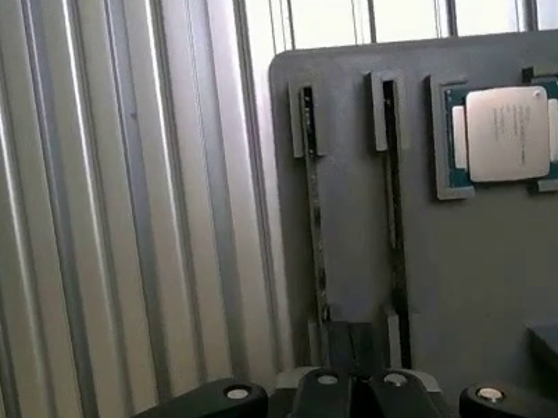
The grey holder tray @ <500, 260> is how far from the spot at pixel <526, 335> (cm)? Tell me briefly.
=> Roughly 4.1 cm.
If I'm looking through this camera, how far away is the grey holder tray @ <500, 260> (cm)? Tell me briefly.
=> Maybe 26.4 cm.
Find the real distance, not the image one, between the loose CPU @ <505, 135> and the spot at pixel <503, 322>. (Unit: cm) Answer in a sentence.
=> It's about 9.4 cm.
